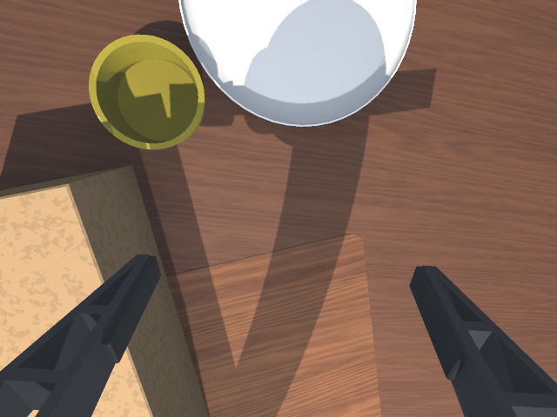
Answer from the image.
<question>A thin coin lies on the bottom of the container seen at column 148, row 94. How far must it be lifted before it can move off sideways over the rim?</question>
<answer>29 mm</answer>
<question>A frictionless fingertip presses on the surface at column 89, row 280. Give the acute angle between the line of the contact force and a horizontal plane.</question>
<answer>90 degrees</answer>
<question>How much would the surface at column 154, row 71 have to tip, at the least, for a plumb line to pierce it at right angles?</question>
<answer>0 degrees</answer>
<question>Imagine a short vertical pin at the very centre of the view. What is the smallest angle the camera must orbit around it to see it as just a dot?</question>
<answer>16 degrees</answer>
